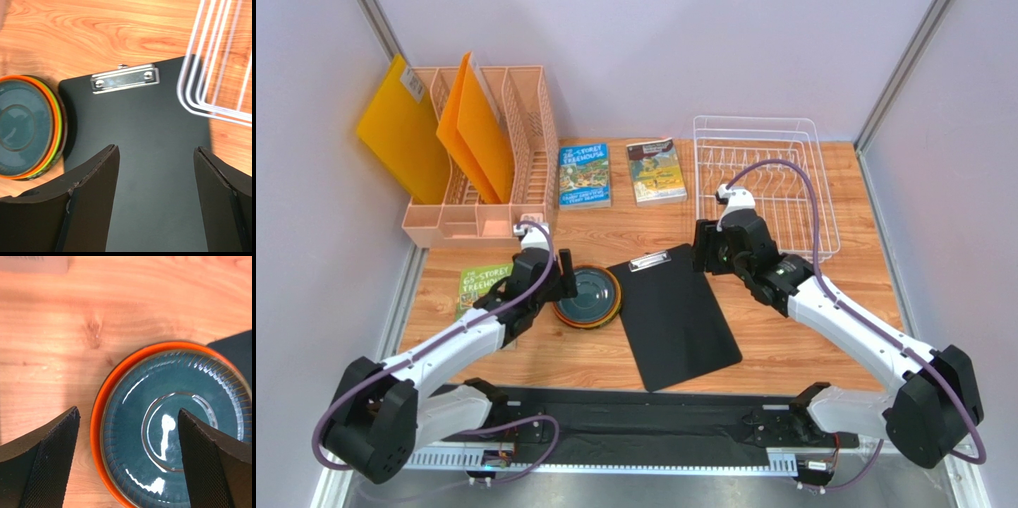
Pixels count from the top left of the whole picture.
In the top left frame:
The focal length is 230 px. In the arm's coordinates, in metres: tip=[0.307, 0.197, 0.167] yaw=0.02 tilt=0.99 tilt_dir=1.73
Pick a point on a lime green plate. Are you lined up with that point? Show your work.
Lime green plate: at (59, 123)
Where the gripper would land if it went straight down: (181, 148)
Error right in the image ≈ -0.166 m
Error up in the image ≈ 0.036 m
Image right, in the arm's axes = (cos(yaw), sin(yaw)) = (cos(0.02), sin(0.02)) = (1.000, 0.020)
Image up, in the arm's axes = (-sin(yaw), cos(yaw)) = (-0.020, 1.000)
Move = error right × image right + error up × image up = -0.166 × (1.000, 0.020) + 0.036 × (-0.020, 1.000) = (-0.167, 0.033) m
Goal = tip + move = (0.307, 0.197) + (-0.167, 0.033) = (0.140, 0.230) m
Length of the move = √((-0.167)² + 0.033²) = 0.170 m
Lined up (within 0.02 m)? 0.170 ≥ 0.02, so no
